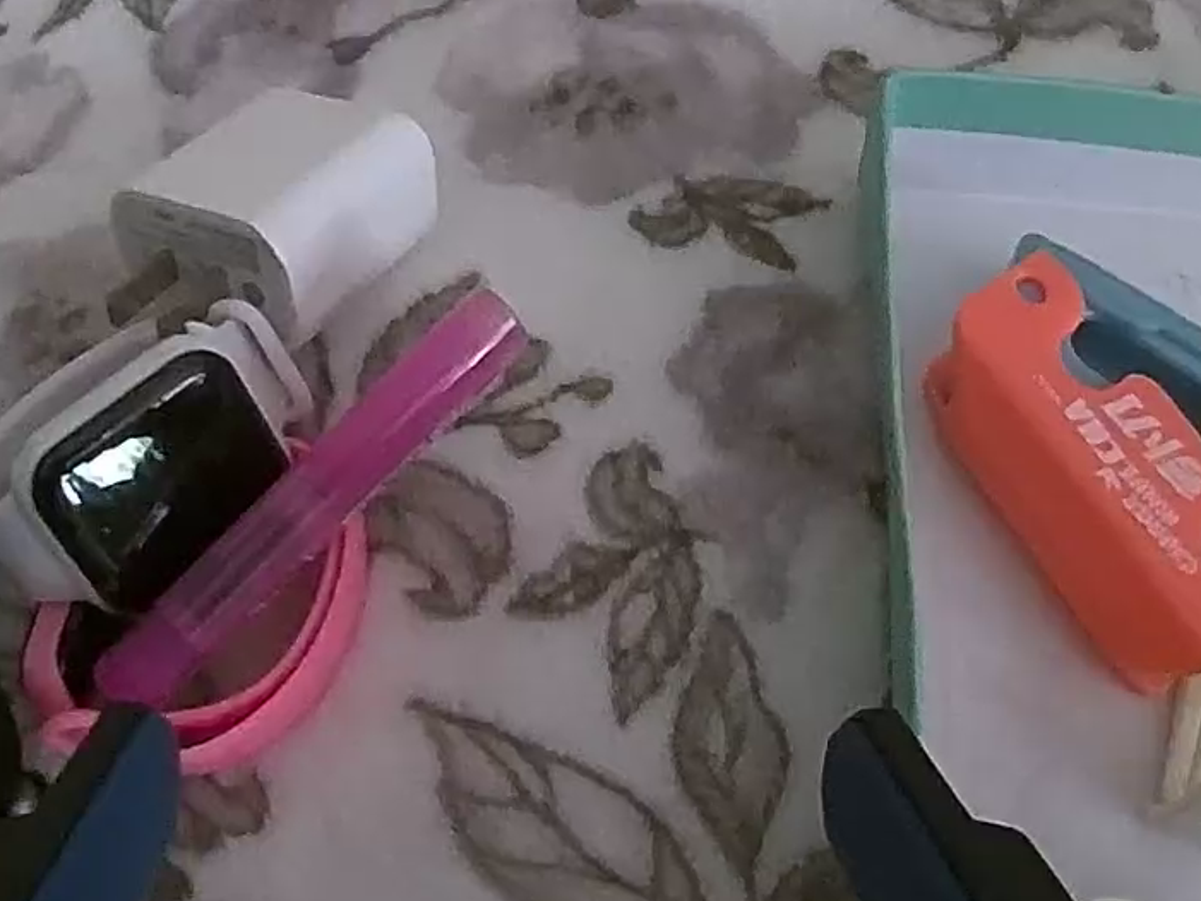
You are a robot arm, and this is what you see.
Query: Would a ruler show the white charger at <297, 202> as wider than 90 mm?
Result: No.
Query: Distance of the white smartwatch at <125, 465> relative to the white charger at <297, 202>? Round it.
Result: 5 cm.
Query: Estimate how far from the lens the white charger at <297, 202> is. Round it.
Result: 16 cm.
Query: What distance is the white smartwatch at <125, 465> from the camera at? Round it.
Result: 15 cm.
